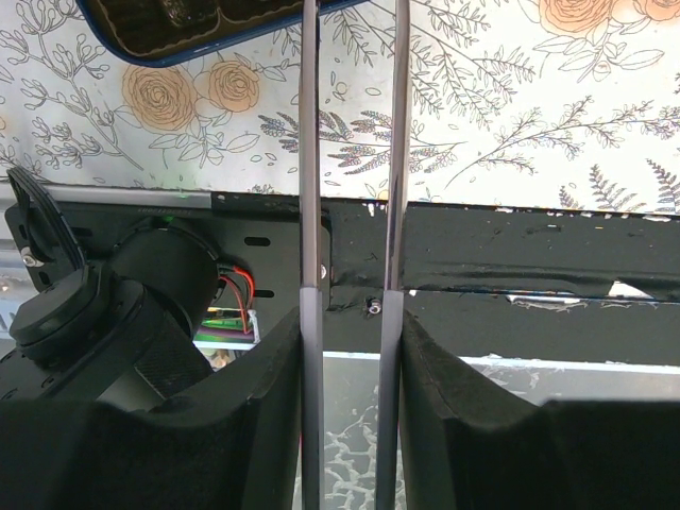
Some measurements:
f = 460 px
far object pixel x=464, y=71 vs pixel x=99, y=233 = pixel x=99, y=233
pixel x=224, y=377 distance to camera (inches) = 3.5
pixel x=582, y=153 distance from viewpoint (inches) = 9.7
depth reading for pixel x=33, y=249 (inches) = 11.7
